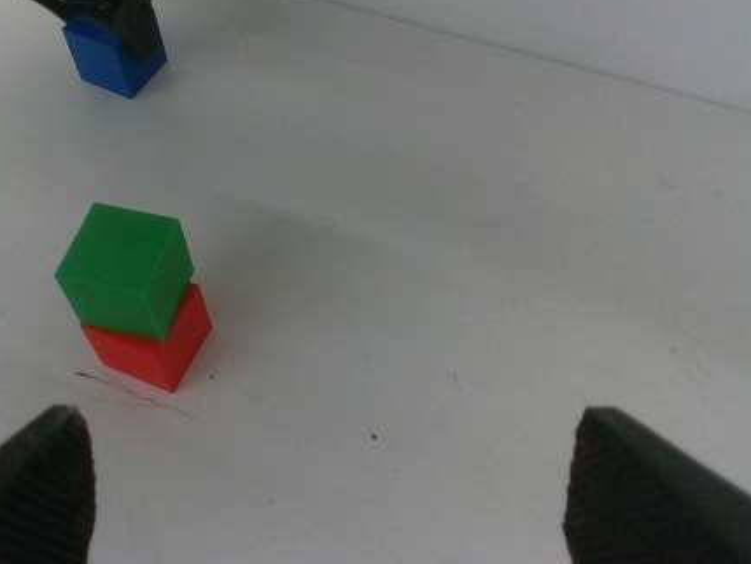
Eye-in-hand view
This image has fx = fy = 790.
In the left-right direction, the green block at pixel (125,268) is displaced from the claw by 9.1cm left.
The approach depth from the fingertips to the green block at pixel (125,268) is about 27.7cm.
